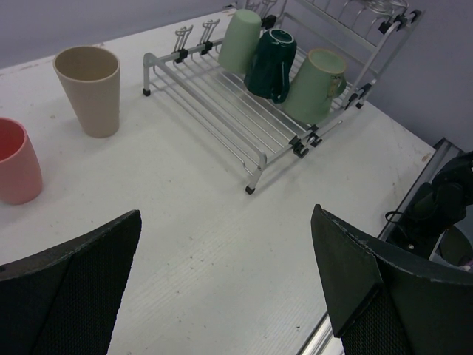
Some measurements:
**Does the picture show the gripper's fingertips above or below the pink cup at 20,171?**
below

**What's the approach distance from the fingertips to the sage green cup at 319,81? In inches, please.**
15.2in

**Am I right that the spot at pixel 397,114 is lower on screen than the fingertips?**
no

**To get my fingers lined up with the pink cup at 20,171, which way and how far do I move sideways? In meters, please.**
left: 0.263m

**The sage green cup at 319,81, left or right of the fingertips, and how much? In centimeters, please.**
right: 15.0cm

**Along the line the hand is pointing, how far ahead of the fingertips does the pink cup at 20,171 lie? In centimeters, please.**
16.2cm

